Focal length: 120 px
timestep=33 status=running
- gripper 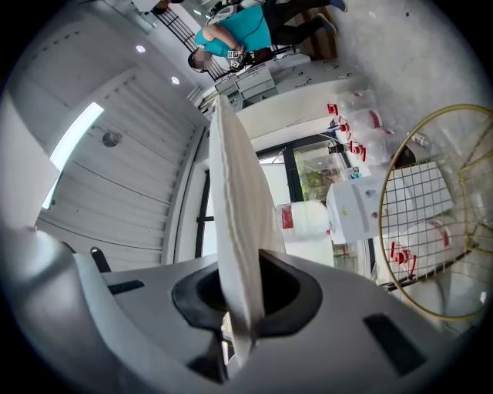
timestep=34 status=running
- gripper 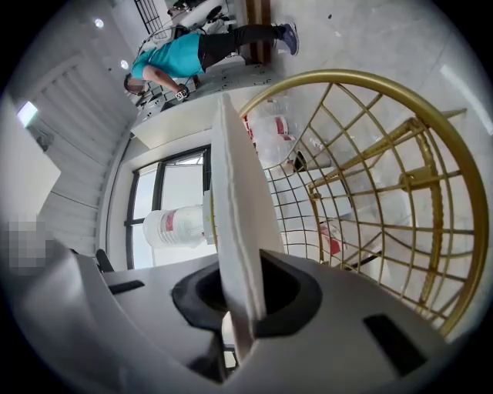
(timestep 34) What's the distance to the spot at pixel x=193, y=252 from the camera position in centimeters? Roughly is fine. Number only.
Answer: 116
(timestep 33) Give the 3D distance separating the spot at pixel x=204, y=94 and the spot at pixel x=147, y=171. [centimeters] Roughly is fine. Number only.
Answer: 666
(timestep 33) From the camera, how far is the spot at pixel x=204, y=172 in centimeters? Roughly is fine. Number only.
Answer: 206
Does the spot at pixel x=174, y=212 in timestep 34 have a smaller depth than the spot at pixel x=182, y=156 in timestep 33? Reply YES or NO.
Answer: YES
